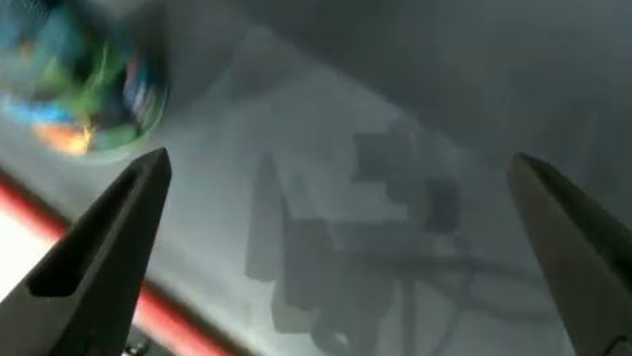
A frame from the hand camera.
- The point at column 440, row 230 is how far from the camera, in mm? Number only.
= 230
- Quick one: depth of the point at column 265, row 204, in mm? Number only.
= 230
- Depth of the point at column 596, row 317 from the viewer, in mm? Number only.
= 86
